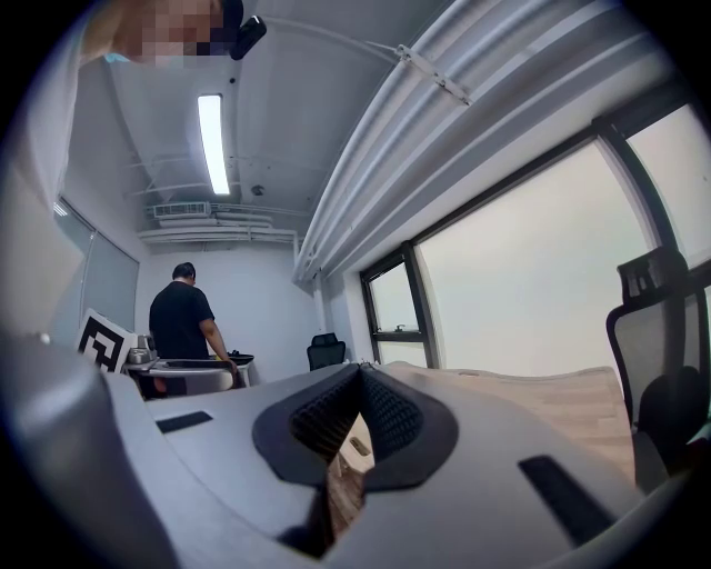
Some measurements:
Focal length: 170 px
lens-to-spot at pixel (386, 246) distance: 5.2 ft
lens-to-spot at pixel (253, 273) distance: 8.3 ft
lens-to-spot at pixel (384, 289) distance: 6.5 ft
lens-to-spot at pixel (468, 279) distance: 3.6 ft
